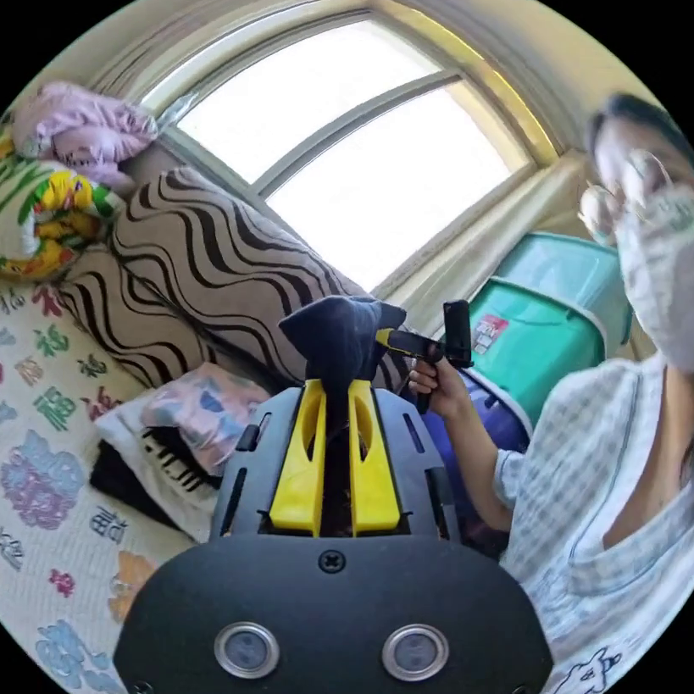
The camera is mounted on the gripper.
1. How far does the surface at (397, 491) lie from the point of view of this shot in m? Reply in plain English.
That's 0.064 meters.
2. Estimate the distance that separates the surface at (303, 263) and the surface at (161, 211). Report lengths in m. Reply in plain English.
Approximately 0.412 meters.
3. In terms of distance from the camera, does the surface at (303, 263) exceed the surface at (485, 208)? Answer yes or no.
no
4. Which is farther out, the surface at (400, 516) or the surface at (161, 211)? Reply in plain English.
Farther: the surface at (161, 211)
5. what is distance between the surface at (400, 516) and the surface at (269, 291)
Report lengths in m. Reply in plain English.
0.532 meters or so.
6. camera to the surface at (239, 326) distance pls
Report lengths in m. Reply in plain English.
Depth: 0.528 meters.
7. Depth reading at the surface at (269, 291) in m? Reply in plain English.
Around 0.521 meters.
